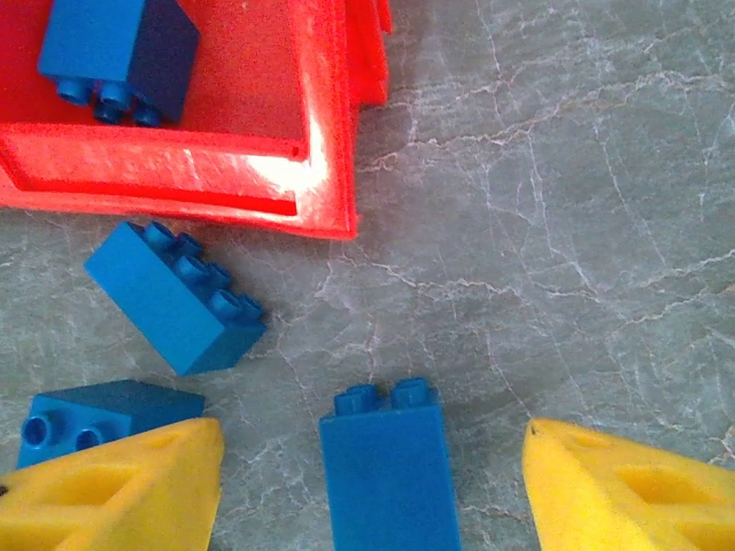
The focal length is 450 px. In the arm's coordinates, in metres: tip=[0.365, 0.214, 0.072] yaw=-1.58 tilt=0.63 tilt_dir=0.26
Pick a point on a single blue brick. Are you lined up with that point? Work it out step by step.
Single blue brick: pixel (115, 52)
Where the gripper would land, going straight down: (390, 421)
Gap right in the picture ≈ -0.085 m
Gap up in the picture ≈ 0.109 m
Picture right, in the arm's axes = (cos(yaw), sin(yaw)) = (cos(-1.58), sin(-1.58)) = (-0.009, -1.000)
Picture up, in the arm's axes = (-sin(yaw), cos(yaw)) = (1.000, -0.009)
Move = gap right × picture right + gap up × picture up = -0.085 × (-0.009, -1.000) + 0.109 × (1.000, -0.009) = (0.110, 0.084) m
Target = tip + move = (0.365, 0.214) + (0.110, 0.084) = (0.475, 0.298) m
Length of the move = √(0.110² + 0.084²) = 0.138 m
Lined up (within 0.02 m)? 0.138 ≥ 0.02, so no
